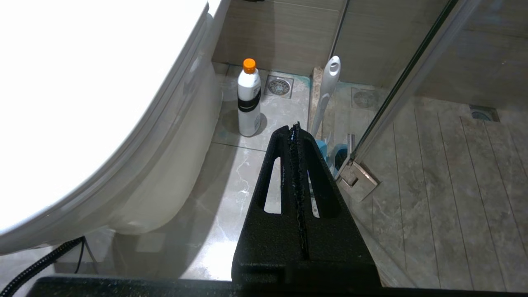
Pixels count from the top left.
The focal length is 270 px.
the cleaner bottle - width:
6 cm
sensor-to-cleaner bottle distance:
70 cm
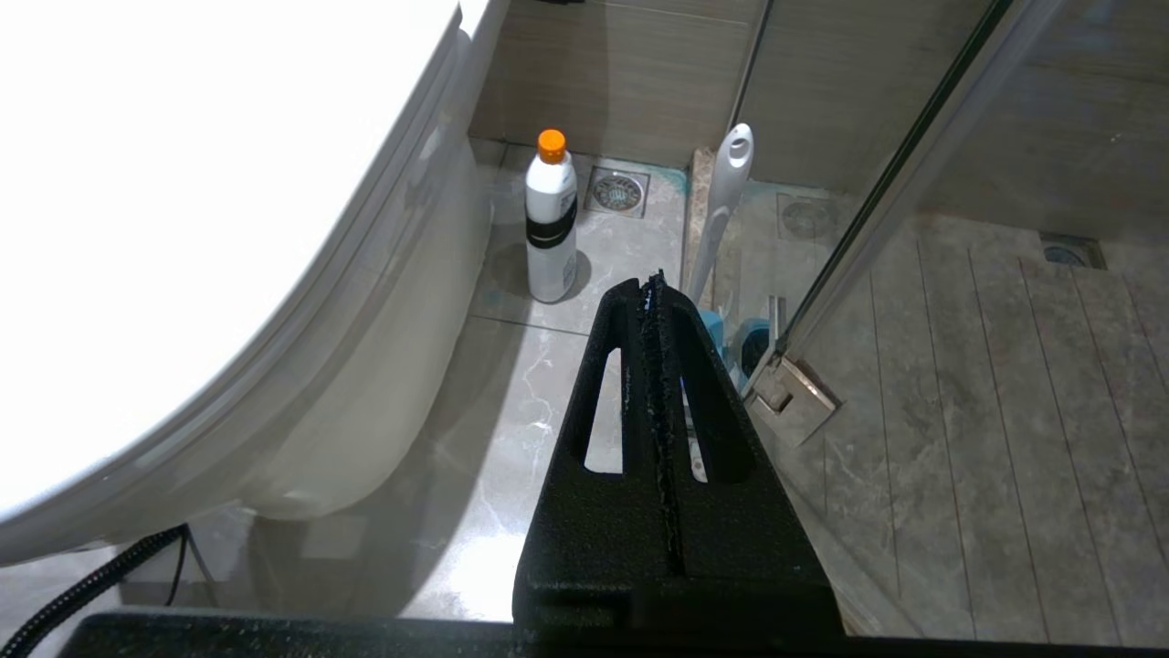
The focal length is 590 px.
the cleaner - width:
6 cm
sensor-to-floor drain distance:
96 cm
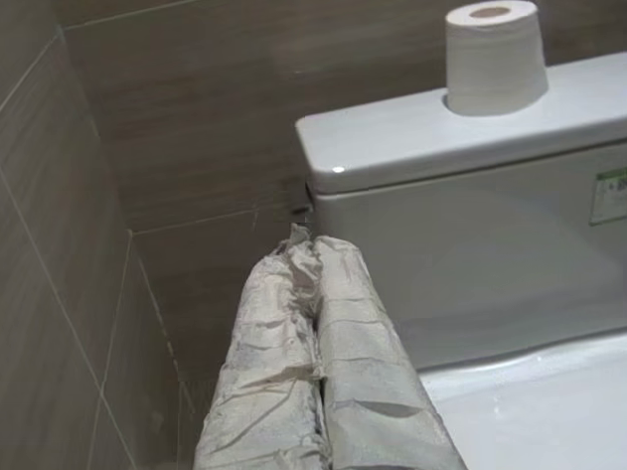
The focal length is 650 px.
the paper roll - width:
10 cm
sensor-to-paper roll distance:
68 cm
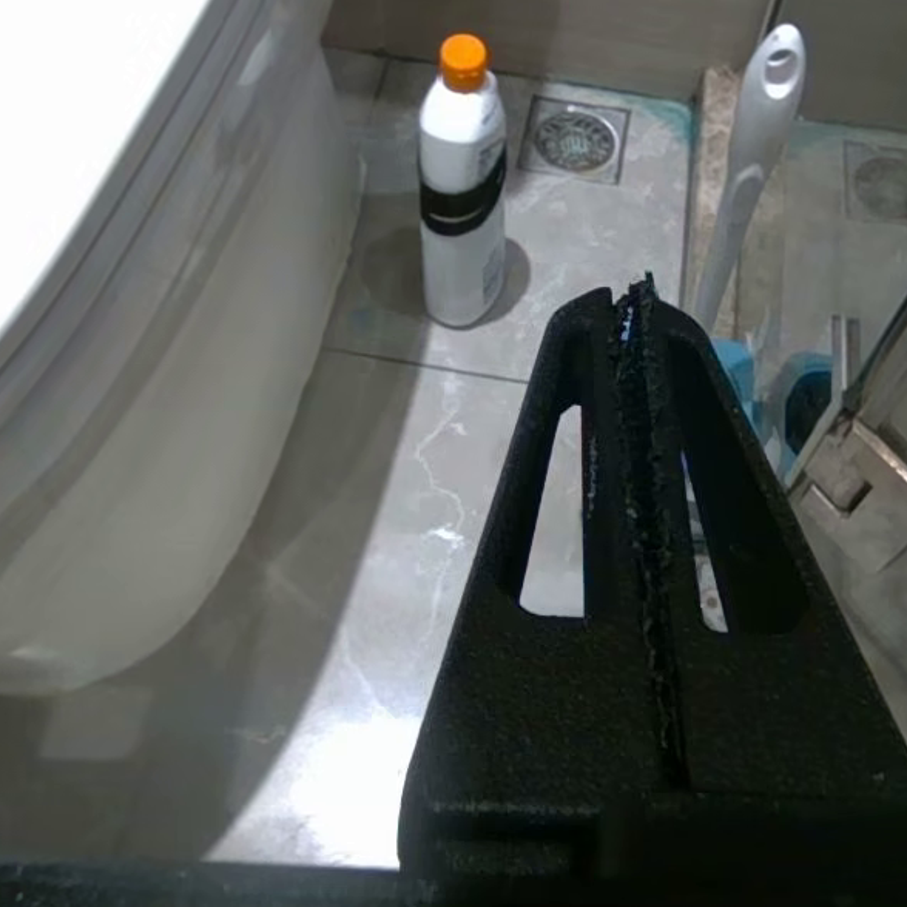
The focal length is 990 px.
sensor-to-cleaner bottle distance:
70 cm
